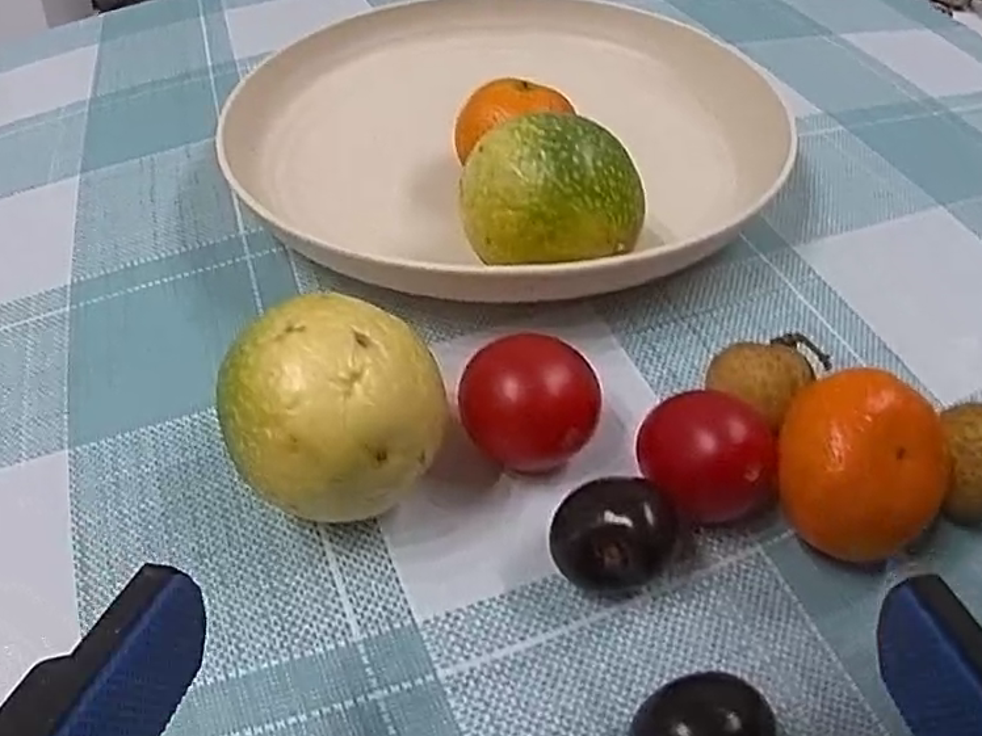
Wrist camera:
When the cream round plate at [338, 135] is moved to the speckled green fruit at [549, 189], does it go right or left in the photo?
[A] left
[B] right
[B] right
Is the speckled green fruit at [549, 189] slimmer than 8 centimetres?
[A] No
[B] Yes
[B] Yes
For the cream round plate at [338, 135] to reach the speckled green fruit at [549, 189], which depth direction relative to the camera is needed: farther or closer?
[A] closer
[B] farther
[A] closer
